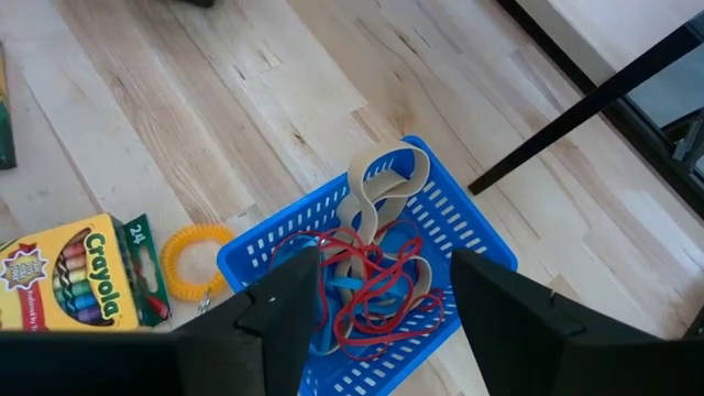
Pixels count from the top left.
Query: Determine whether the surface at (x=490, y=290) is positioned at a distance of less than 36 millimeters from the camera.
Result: nope
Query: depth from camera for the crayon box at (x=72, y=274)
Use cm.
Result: around 19.7 centimeters
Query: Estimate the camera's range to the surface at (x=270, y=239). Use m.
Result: around 0.213 meters
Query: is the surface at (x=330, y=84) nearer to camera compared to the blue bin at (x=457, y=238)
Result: nope
